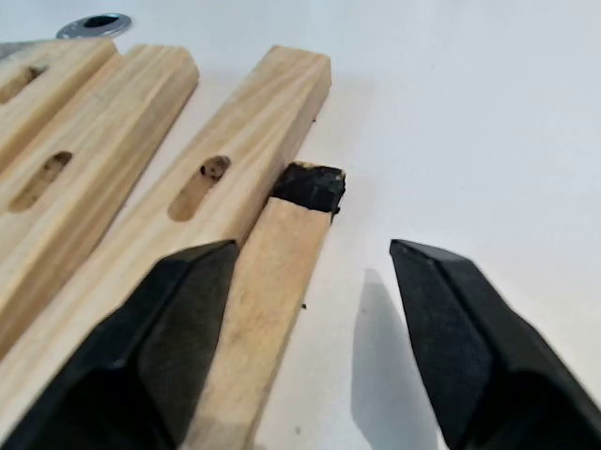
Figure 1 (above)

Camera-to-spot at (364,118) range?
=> Roughly 152 mm.
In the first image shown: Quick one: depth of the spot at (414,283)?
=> 82 mm from the camera.
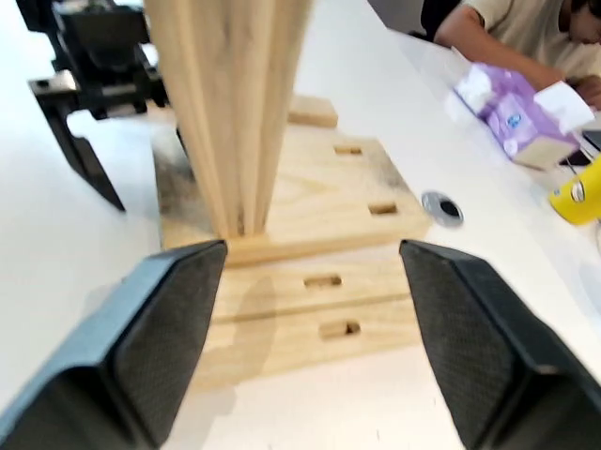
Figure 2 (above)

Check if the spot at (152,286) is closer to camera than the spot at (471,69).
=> yes
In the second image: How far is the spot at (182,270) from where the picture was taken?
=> The depth is 71 mm.
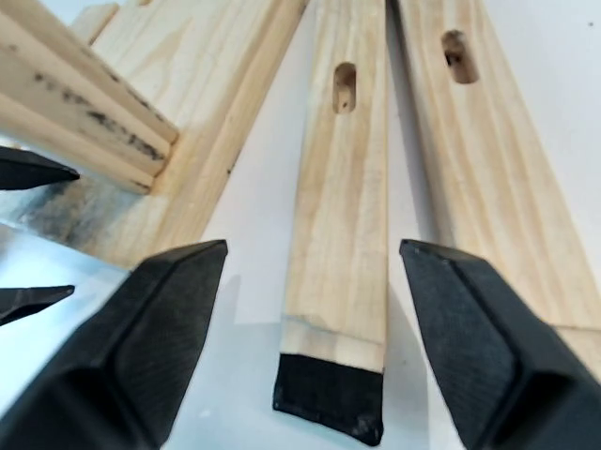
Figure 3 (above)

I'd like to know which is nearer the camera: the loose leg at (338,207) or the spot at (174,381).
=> The spot at (174,381), it seems.
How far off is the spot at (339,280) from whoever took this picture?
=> It's 107 mm away.
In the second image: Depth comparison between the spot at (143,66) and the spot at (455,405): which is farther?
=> That would be the spot at (143,66).
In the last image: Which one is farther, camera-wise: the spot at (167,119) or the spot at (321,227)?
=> The spot at (167,119), by depth.
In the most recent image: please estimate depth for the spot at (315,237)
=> Roughly 116 mm from the viewpoint.
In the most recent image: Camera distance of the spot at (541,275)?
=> Roughly 94 mm from the viewpoint.
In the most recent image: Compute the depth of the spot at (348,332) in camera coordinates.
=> I'd estimate 100 mm.
